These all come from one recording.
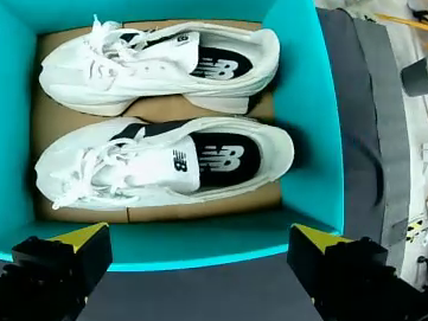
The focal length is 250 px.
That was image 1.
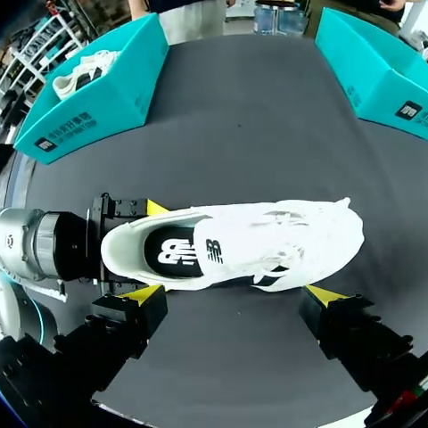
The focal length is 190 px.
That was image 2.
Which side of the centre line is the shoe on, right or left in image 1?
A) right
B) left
B)
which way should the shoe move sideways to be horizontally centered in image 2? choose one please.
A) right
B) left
B)
